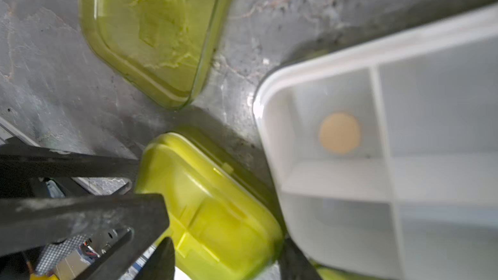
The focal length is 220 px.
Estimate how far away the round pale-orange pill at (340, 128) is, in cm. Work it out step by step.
Physical span: about 1.4 cm
Opposite edges: (340, 112), (340, 154)
Apparent span = 154 - 112 = 42 px
Distance = focal length * physical span / apparent span = 220 * 1.4 / 42 = 7.3 cm
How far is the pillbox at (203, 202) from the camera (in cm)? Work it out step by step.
Physical span: about 7.0 cm
Opposite edges: (153, 139), (260, 273)
Apparent span = sqrt((260 - 153)^2 + (273 - 139)^2) = 171 px
Distance = focal length * physical span / apparent span = 220 * 7.0 / 171 = 9.0 cm
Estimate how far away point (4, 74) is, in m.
0.206
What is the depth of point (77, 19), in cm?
12.3
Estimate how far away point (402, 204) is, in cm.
6.9
